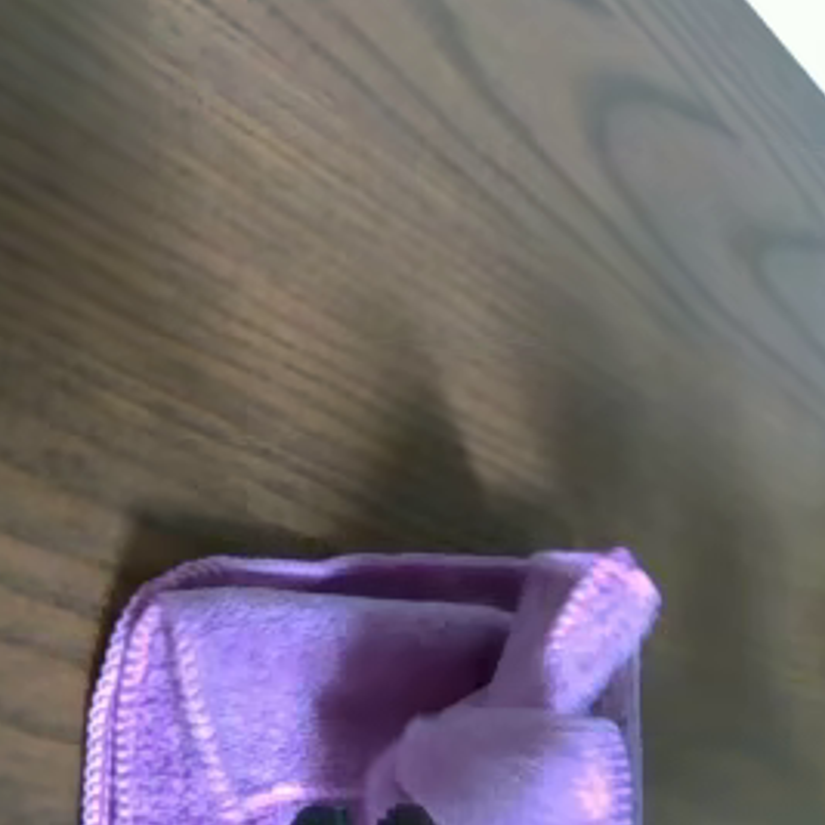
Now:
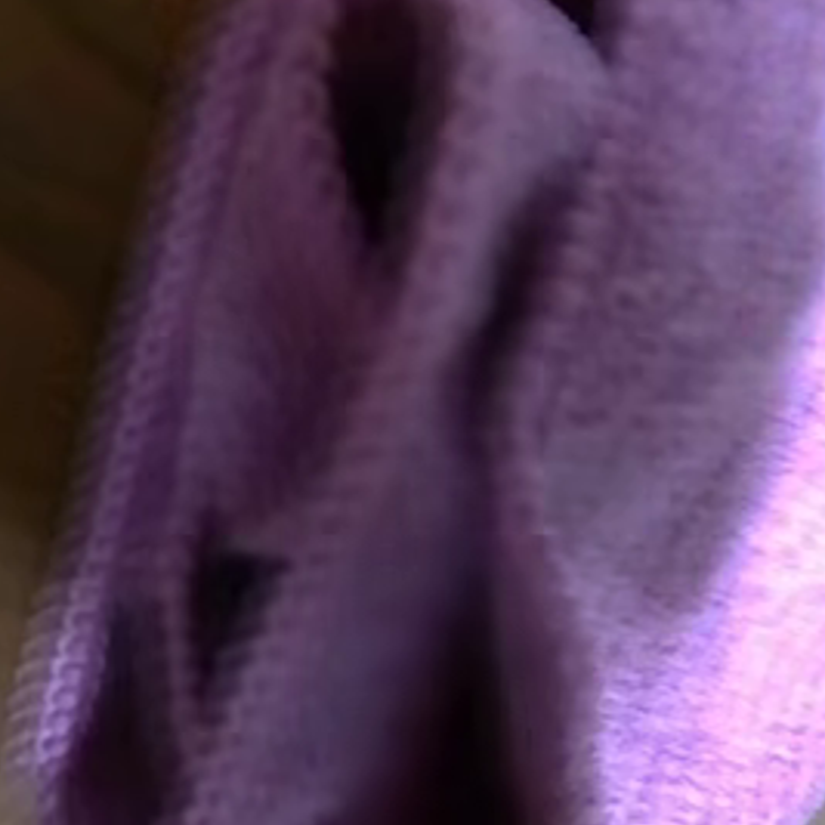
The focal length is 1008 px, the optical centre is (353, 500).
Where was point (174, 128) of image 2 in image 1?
[88, 750]
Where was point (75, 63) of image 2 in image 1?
[38, 744]
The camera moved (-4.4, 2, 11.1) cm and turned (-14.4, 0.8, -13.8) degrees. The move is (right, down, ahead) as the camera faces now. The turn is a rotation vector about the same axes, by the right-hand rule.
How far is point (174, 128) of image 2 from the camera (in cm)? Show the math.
In image 1: (88, 750)
Lens distortion: small
Without the rotation = (88, 750) rotated by (14.4, -0.8, 13.8) degrees = (58, 424)
Disparity in y = 424 - 128 = 296 px
Pixels from centre = 424 - 500 = -76 px
Depth = (focal length · move down - pixels from centre · move ahead) / disparity = (1008 · 2 - (-76) · 11.1) / 296 = (2016 - (-843.6)) / 296 = 2859.6 / 296 = 9.7 cm
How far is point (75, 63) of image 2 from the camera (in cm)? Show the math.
In image 1: (38, 744)
Lens distortion: small
Without the rotation = (38, 744) rotated by (14.4, -0.8, 13.8) degrees = (10, 407)
Disparity in y = 407 - 63 = 344 px
Pixels from centre = 407 - 500 = -93 px
Depth = (focal length · move down - pixels from centre · move ahead) / disparity = (1008 · 2 - (-93) · 11.1) / 344 = (2016 - (-1032.3)) / 344 = 3048.3 / 344 = 8.9 cm
